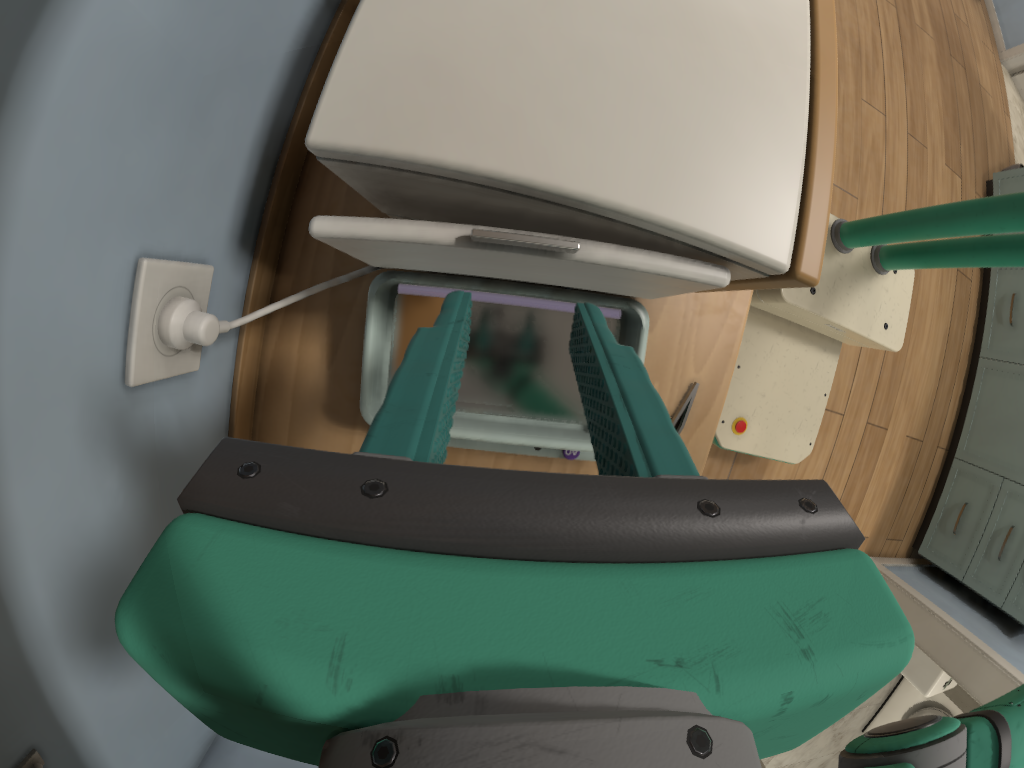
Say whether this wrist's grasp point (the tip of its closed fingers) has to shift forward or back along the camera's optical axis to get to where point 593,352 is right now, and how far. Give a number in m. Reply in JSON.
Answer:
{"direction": "back", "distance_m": 0.048}

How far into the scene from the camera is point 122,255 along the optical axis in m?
0.196

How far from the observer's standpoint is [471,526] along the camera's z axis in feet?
0.222

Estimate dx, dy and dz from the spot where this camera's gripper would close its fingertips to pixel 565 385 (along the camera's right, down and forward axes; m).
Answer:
(0.042, 0.030, 0.185)

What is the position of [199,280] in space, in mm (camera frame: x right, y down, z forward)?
(-231, -76, 276)

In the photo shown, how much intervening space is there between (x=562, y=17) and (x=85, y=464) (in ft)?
1.214

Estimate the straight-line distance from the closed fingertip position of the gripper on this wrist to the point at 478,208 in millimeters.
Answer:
94

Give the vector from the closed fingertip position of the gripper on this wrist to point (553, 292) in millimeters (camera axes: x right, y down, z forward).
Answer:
(27, -40, 131)

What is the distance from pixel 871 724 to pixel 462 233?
11.333 ft

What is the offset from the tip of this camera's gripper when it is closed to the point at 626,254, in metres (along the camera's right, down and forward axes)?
(0.051, -0.034, 0.004)

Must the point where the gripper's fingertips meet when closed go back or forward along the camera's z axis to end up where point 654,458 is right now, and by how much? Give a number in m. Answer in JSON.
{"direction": "back", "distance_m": 0.103}

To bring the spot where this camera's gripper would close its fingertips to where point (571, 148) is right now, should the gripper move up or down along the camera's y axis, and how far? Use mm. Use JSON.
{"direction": "up", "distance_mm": 77}

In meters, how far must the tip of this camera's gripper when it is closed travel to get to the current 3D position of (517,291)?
0.137

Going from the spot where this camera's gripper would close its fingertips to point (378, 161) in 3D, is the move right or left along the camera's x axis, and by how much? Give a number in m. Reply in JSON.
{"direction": "left", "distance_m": 0.067}

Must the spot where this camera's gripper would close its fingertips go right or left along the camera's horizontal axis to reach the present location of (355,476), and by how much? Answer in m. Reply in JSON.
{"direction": "left", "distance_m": 0.031}

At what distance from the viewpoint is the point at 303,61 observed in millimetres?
313

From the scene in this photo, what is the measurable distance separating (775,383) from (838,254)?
1.249 feet

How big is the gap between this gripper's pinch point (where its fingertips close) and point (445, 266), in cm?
10.7

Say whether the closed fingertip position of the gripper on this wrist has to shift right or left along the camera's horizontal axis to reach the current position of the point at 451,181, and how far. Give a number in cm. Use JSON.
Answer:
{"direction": "left", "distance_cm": 3.4}

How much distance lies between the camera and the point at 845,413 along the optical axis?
130.8 centimetres
